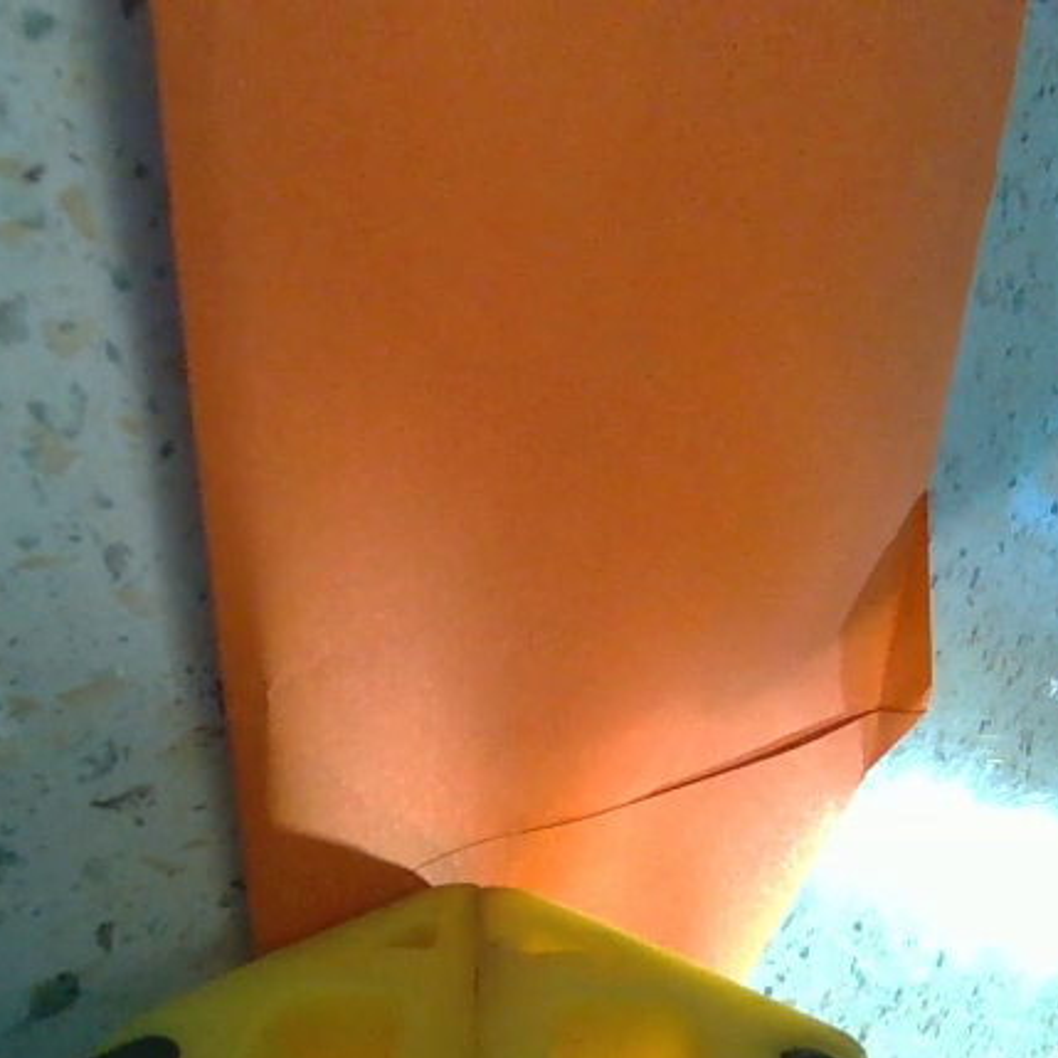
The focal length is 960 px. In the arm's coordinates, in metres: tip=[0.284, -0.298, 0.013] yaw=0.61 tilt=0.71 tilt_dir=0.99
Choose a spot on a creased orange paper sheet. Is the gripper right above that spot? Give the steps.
Creased orange paper sheet: at (575, 297)
Spot straight below the gripper: (462, 933)
Error right in the picture ≈ 0.010 m
Error up in the picture ≈ 0.060 m
Picture right, in the arm's axes = (cos(yaw), sin(yaw)) = (cos(0.61), sin(0.61)) = (0.820, 0.573)
Picture up, in the arm's axes = (-sin(yaw), cos(yaw)) = (-0.573, 0.820)
Move = error right × picture right + error up × picture up = 0.010 × (0.820, 0.573) + 0.060 × (-0.573, 0.820) = (-0.026, 0.055) m
New position = tip + move = (0.284, -0.298) + (-0.026, 0.055) = (0.258, -0.243) m
Length of the move = √((-0.026)² + 0.055²) = 0.061 m
Lined up (within 0.02 m)? 0.061 ≥ 0.02, so no
